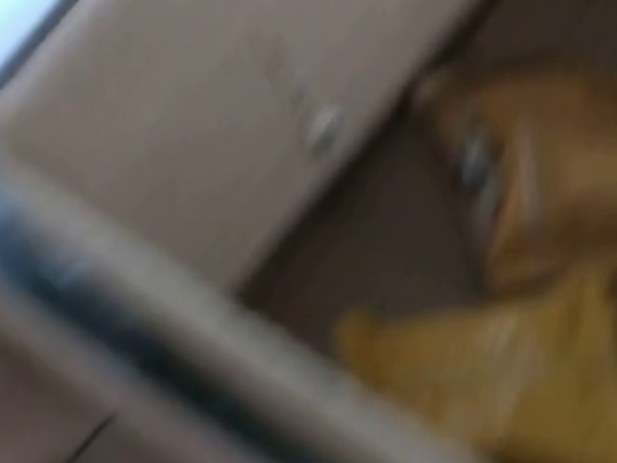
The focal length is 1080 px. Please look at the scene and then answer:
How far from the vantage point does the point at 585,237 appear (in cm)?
41.3

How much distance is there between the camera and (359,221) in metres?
0.44

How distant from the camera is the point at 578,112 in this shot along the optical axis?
0.43 metres

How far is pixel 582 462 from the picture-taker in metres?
0.38

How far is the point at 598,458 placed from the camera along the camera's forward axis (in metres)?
0.38

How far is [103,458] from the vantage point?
1.336 feet

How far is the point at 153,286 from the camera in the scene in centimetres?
28.2

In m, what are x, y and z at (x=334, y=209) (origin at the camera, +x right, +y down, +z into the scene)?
(0.010, -0.009, 0.442)

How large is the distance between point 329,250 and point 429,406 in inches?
3.01

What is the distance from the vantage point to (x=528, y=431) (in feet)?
1.25

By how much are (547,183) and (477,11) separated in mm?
91

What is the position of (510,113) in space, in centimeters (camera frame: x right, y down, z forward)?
(7.8, -4.5, 43.7)

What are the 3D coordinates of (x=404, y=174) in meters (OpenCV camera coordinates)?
(0.038, -0.023, 0.444)

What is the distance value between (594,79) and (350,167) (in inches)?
3.91

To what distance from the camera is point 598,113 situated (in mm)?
432
